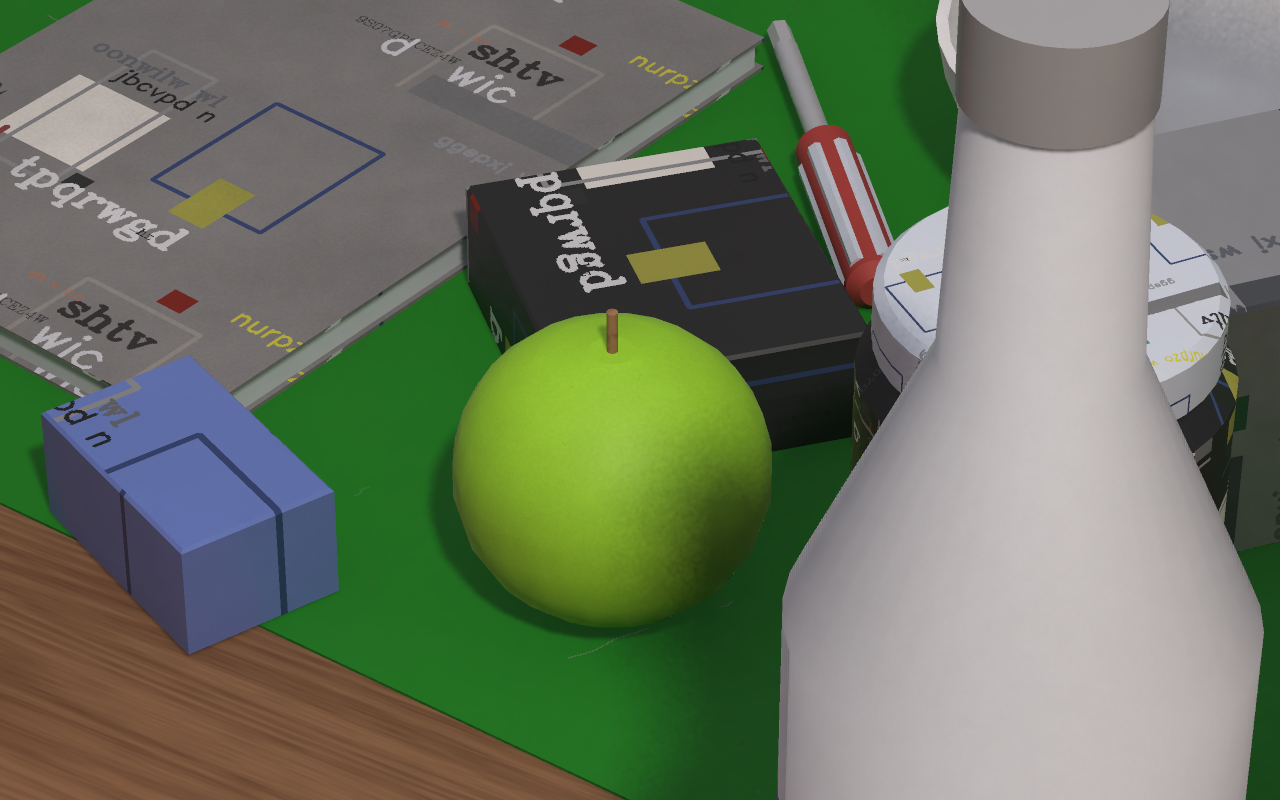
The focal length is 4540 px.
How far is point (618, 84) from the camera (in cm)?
116.7
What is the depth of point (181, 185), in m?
1.129
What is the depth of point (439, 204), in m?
1.122
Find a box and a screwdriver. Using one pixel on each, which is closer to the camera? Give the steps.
Box: pixel (190, 503), depth ≈ 99.4 cm
Screwdriver: pixel (834, 180), depth ≈ 112.3 cm
Depths: 99.4 < 112.3
Closer to the camera: box
